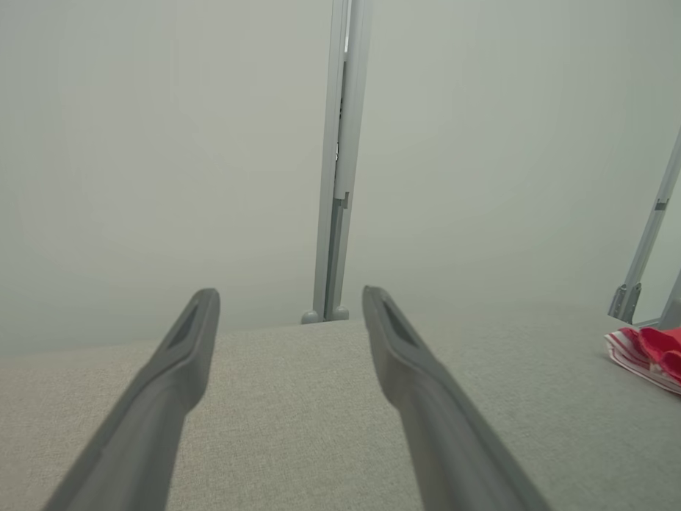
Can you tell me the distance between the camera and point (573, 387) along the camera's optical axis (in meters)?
0.384

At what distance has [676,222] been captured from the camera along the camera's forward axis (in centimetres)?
111.0

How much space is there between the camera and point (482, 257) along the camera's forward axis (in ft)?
3.091

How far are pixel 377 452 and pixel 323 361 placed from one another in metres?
0.129

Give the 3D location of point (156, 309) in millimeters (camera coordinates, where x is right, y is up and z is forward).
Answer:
(-351, -104, 649)

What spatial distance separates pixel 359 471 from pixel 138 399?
23.7 centimetres

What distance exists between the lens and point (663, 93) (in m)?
0.998

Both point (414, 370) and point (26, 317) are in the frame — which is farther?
point (26, 317)

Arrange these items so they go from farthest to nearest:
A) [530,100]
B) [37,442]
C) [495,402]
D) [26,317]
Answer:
1. [530,100]
2. [26,317]
3. [495,402]
4. [37,442]

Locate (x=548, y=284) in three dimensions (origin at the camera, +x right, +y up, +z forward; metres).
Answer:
(0.575, -0.082, 1.065)

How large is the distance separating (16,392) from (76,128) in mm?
409

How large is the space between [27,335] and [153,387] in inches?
28.61

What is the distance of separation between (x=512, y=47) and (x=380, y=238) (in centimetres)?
47.4

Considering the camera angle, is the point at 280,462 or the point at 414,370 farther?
the point at 280,462

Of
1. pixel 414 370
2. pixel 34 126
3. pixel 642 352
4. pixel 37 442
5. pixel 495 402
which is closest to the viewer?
pixel 414 370

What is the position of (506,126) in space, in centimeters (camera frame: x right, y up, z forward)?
(36.3, 28.3, 84.8)

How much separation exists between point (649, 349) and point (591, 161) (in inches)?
28.23

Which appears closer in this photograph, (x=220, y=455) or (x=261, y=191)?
(x=220, y=455)

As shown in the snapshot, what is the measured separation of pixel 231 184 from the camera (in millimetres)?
642

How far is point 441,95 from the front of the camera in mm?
764

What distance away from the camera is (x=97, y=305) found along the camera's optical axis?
0.601m

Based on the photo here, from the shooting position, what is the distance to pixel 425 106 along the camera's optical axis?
2.491 feet

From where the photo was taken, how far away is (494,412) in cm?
33.0
